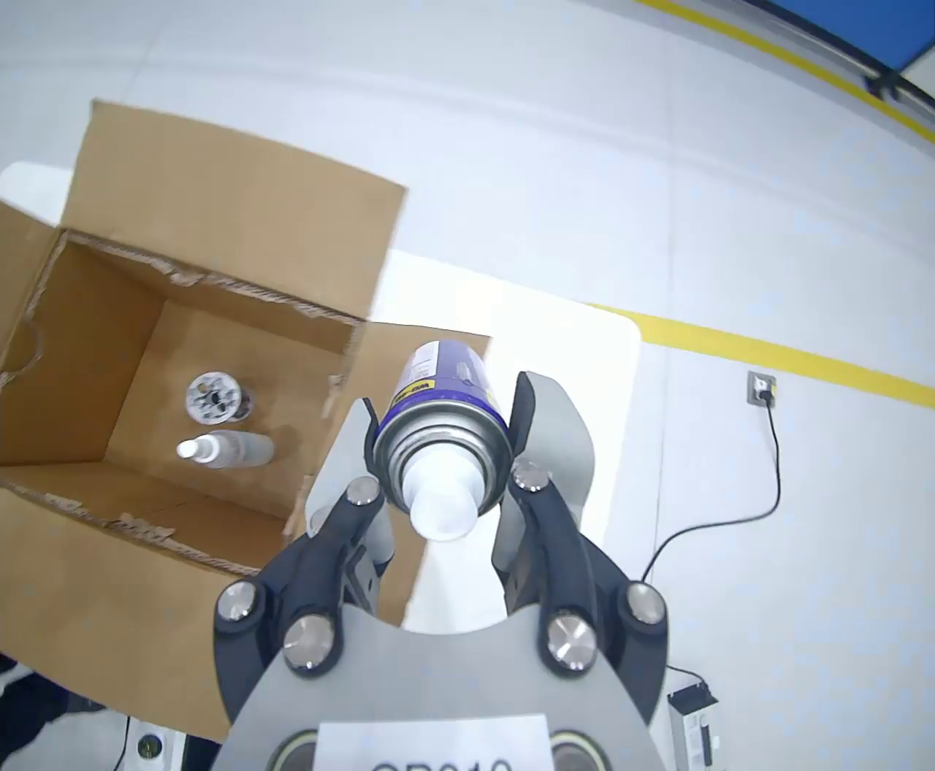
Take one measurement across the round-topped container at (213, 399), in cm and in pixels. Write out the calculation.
Physical span ≈ 6.6 cm
Edges: (184, 402), (248, 394)
Span in pixels = √((248 - 184)² + (402 - 394)²) = 64 px
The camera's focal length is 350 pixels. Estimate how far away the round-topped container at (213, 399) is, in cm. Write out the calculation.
Depth = focal length · physical span / span in pixels = 350 · 6.6 / 64 = 36.1 cm
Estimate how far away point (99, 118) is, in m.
0.28
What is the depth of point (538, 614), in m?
0.06
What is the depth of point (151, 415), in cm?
41.4
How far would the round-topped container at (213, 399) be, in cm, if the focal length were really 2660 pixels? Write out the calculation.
Depth = focal length · physical span / span in pixels = 2660 · 6.6 / 64 = 274.3 cm
